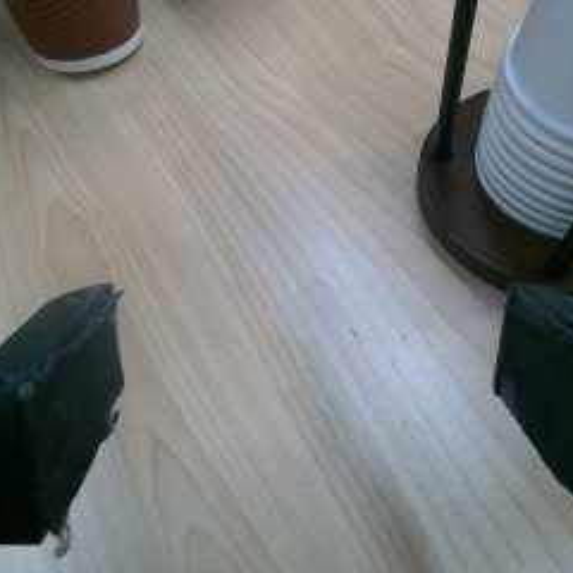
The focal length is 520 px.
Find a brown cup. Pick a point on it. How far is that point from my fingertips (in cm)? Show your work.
Where the fingertips would meet: pixel (307, 316), depth ≈ 11.2 cm
Brown cup: pixel (82, 32), depth ≈ 26.7 cm
Ahead = object depth - fingertip depth = 26.7 - 11.2 = 15.5 cm
Right of the fingertips ≈ -10.4 cm
Down from the fingertips ≈ -13.8 cm
Total distance = √(ahead² + right² + down²) = √(15.5² + (-10.4)² + (-13.8)²) = 23.2 cm
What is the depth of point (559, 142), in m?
0.16
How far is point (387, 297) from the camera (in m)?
0.20
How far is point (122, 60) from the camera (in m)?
0.29
